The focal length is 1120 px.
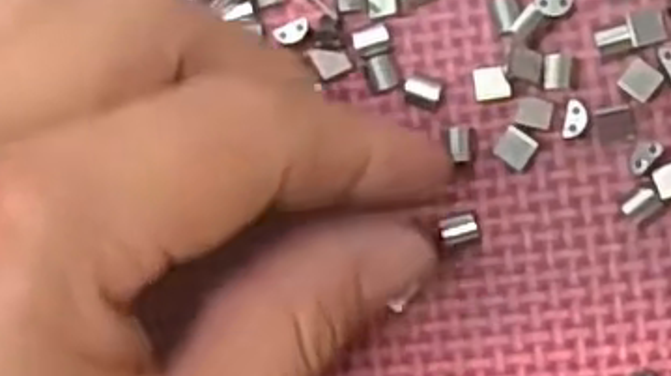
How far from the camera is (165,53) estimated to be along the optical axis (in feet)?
0.531

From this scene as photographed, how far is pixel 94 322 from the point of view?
13.6 cm

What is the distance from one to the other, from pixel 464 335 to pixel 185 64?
0.239ft

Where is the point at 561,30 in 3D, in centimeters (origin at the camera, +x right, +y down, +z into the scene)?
(4.1, -2.9, 20.2)

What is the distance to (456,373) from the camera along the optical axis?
0.660 ft

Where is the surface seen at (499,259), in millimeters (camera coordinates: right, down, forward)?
(30, 13, 201)

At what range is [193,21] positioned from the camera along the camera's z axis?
0.546 feet

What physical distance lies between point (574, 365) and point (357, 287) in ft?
0.153

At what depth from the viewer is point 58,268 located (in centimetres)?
13.2

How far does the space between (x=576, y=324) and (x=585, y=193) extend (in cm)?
2.4

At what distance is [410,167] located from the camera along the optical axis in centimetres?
17.7

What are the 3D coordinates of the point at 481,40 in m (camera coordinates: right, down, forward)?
(0.027, -0.027, 0.205)

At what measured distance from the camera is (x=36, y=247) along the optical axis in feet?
0.431

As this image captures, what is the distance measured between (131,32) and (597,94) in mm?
86

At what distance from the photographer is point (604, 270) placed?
0.197 m

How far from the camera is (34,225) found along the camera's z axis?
132 mm
